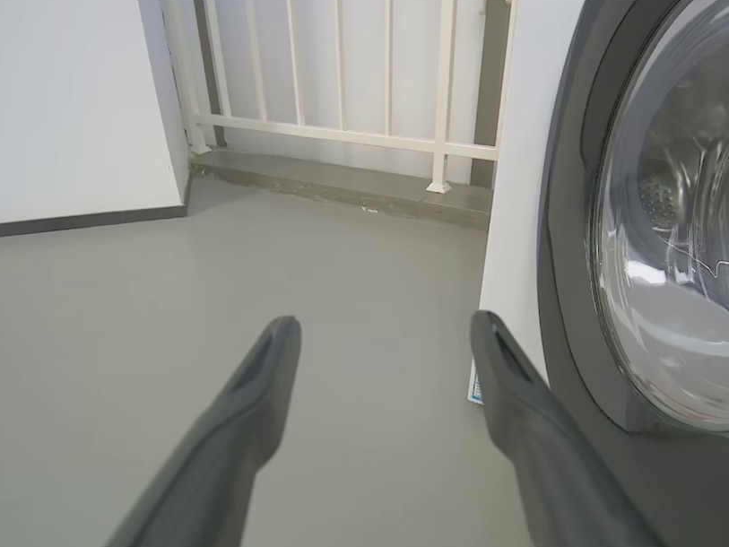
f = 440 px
Measured from the camera, the railing at (335, 54) is 1.31 m away.
Measured from the camera, the spot at (300, 8) is 1.31 m away.
Measured from the camera, the spot at (546, 309) is 0.54 m away.
